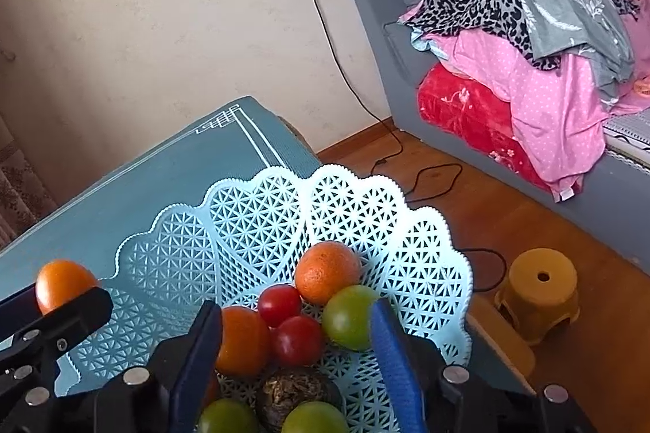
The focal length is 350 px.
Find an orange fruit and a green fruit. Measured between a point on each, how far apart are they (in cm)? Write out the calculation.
Orange fruit: at (329, 266), depth ≈ 18.9 cm
Green fruit: at (345, 315), depth ≈ 16.7 cm
Offset across the image ≈ 2.2 cm
Depth offset = 18.9 - 16.7 = 2.2 cm
Distance = √(offset across the image² + depth offset²) = √(2.2² + 2.2²) = 3.1 cm
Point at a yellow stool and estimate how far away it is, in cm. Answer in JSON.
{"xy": [540, 297], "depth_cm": 68.5}
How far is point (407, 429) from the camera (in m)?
0.07
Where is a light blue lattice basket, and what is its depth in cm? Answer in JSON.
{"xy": [234, 245], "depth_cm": 24.9}
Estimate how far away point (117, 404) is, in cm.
6.3
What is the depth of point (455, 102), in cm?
122.0
